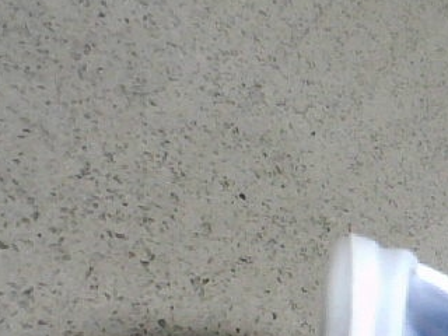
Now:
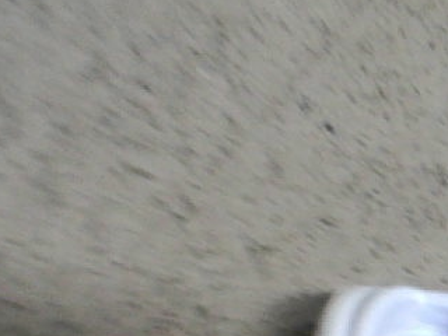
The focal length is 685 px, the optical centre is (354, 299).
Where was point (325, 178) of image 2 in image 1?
[239, 230]
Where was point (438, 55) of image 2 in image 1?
[315, 137]
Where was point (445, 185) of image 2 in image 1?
[326, 229]
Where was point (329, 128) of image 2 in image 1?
[239, 195]
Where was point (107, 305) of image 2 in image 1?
[101, 322]
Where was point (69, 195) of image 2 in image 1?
[70, 252]
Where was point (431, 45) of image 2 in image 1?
[309, 130]
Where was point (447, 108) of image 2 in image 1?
[324, 174]
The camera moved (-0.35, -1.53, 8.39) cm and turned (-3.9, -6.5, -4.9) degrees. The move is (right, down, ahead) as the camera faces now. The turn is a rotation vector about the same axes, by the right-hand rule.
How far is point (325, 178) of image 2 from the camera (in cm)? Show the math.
Match in image 1: (239, 230)
Lens distortion: small
Corrected for the turn = (239, 230) rotated by (3.9, 6.5, 4.9) degrees = (325, 177)
Parallax in y = 177 - 178 = -1 px, too small to triangulate
Depth by eye: about 19.0 cm
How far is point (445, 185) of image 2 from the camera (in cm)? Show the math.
Match in image 1: (326, 229)
Lens distortion: small
Corrected for the turn = (326, 229) rotated by (3.9, 6.5, 4.9) degrees = (412, 182)
Parallax in x = 412 - 445 = -33 px
Pixels from centre = 412 - 354 = 58 px
Depth = (focal length * move right - pixels from centre * move ahead) / parallax = (685 * (-0.35) - 58 * 8.39) / (-33) = (-239.75 - 486.62) / (-33) = -726.37 / (-33) = 22.0 cm
